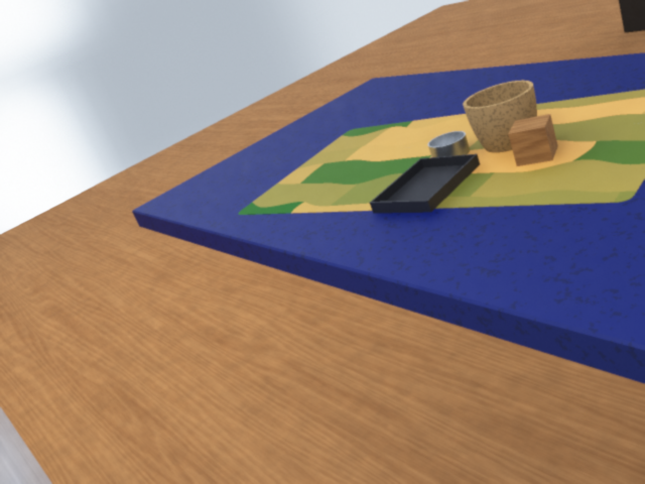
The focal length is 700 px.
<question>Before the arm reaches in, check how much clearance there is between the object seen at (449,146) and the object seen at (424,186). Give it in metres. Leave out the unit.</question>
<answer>0.010</answer>
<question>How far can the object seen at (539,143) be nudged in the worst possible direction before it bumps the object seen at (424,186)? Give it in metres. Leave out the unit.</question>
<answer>0.042</answer>
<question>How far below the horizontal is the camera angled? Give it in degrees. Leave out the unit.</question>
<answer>22</answer>
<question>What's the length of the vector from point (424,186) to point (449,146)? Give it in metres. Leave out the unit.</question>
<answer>0.063</answer>
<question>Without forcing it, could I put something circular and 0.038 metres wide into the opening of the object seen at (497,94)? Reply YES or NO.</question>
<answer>YES</answer>
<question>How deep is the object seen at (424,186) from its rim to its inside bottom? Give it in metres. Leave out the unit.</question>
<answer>0.010</answer>
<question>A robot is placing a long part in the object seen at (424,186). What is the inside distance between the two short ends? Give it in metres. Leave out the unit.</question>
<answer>0.097</answer>
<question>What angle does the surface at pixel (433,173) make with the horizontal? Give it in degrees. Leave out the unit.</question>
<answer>0</answer>
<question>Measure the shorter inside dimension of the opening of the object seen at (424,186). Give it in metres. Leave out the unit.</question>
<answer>0.067</answer>
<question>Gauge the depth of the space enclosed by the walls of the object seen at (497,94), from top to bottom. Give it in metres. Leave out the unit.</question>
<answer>0.047</answer>
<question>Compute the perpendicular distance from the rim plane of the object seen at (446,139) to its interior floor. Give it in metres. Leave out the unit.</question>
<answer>0.015</answer>
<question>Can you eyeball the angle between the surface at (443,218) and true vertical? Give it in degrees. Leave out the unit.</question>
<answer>90</answer>
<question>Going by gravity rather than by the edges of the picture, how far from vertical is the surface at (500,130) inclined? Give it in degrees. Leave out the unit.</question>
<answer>10</answer>
